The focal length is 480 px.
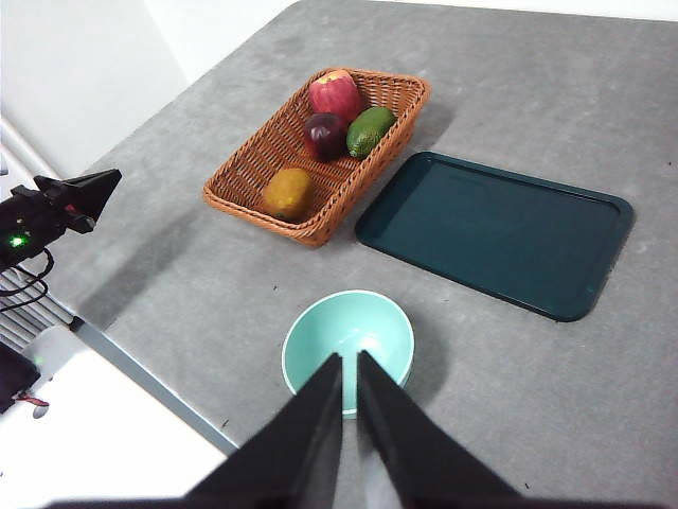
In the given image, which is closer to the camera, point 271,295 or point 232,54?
point 271,295

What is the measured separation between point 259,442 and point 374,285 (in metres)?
0.44

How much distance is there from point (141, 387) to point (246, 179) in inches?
11.05

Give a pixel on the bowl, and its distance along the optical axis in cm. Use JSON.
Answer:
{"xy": [348, 344], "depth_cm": 46.8}

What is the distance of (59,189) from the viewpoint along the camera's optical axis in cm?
52.3

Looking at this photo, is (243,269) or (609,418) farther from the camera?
(243,269)

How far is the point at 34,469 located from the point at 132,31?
46.54 inches

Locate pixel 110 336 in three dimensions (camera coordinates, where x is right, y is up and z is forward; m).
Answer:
(-0.278, -0.098, 0.564)

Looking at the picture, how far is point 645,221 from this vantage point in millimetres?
485

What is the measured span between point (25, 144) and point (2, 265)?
0.95m

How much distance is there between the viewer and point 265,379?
47.9cm

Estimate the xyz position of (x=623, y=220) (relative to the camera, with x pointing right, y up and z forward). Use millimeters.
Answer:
(278, 33, 484)

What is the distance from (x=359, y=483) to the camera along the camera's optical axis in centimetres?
39.8

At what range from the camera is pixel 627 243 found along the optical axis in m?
0.47

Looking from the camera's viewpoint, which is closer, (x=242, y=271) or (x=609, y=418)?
(x=609, y=418)

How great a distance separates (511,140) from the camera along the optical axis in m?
0.60

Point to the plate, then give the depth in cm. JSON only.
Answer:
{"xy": [493, 231], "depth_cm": 51.9}

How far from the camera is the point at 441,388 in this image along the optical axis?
0.43 meters

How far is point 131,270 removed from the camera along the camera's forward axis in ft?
2.05
